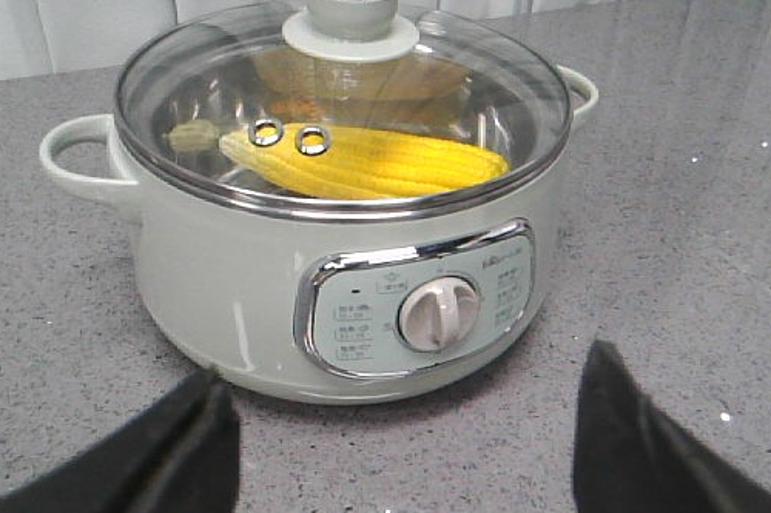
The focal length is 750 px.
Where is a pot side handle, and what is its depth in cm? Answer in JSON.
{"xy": [117, 191], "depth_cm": 34.6}
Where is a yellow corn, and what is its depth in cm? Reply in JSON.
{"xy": [370, 162], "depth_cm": 43.2}
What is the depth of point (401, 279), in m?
0.325
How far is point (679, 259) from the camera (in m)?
0.530
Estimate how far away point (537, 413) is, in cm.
40.9
